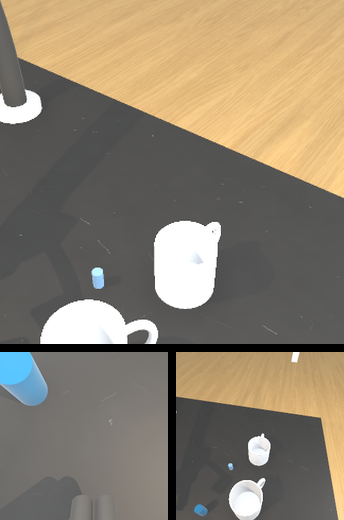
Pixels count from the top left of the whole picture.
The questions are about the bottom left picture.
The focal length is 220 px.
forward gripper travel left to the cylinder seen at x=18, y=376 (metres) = 0.019
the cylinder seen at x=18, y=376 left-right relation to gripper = left
